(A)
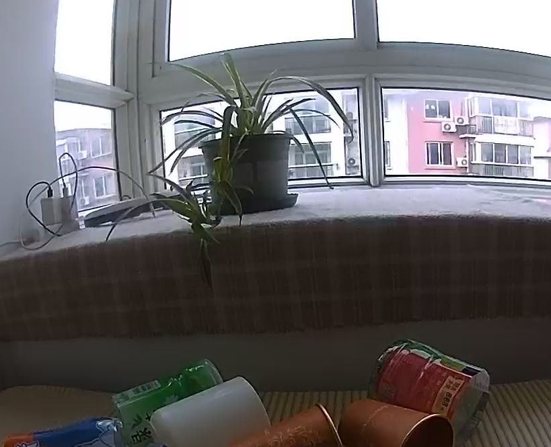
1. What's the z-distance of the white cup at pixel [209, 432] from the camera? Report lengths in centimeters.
about 30.9cm
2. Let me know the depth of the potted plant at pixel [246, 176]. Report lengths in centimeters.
about 61.7cm
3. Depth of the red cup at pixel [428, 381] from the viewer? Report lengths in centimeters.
about 32.1cm
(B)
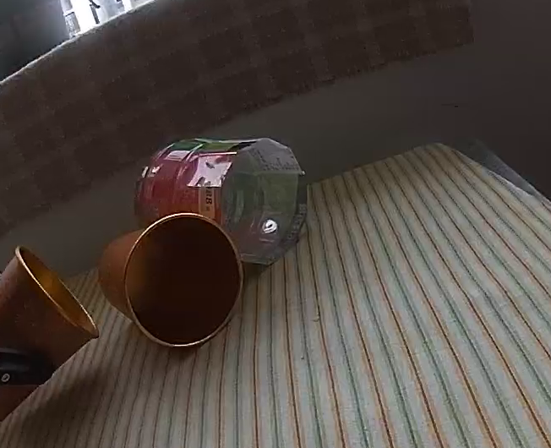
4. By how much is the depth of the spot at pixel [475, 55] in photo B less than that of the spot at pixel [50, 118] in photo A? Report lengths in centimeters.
36.3cm
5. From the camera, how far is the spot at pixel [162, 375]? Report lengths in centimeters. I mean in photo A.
about 53.2cm
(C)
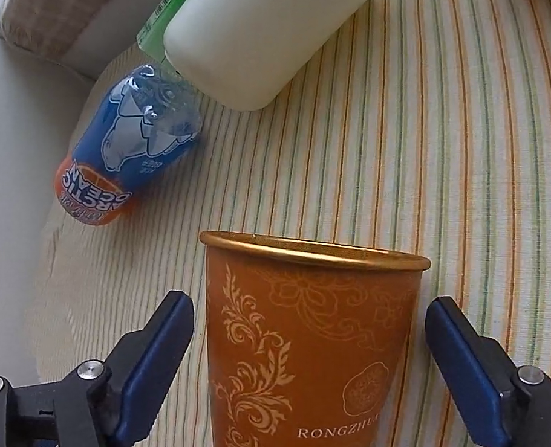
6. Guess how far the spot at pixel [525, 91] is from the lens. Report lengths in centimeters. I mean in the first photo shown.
about 110.2cm
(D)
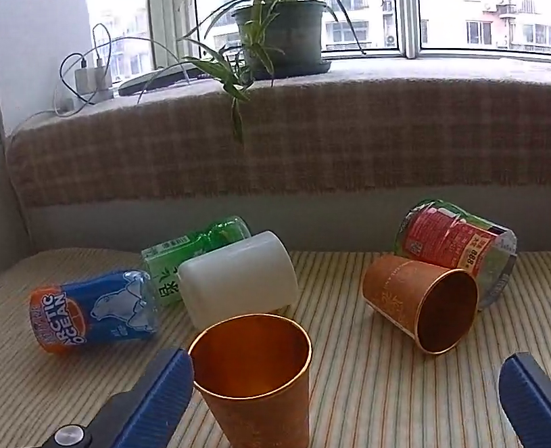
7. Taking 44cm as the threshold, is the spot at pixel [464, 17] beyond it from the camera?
yep
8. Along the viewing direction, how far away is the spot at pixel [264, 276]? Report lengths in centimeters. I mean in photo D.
about 36.2cm
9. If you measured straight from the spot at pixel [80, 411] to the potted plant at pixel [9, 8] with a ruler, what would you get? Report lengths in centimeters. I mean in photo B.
about 48.6cm
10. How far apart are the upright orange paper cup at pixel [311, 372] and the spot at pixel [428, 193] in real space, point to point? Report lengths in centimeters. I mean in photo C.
about 8.2cm
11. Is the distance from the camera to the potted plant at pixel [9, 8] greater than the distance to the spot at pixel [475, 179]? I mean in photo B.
yep
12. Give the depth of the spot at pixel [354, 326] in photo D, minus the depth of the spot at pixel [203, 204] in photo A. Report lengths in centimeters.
-12.2cm
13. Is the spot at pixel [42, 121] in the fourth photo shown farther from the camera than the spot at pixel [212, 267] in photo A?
yep
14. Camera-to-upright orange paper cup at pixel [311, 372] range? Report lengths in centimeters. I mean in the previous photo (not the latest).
about 8.7cm
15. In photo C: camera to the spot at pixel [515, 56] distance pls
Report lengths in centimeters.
about 11.5cm
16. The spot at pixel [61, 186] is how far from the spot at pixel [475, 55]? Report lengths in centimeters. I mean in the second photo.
about 40.7cm
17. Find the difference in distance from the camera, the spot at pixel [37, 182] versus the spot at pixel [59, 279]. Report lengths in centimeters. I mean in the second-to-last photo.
about 11.5cm
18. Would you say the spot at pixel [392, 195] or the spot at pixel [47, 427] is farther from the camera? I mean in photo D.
the spot at pixel [392, 195]
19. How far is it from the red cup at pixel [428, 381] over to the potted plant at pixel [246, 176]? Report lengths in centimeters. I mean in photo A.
about 40.0cm
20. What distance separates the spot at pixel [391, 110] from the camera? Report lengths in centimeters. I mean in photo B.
about 47.1cm
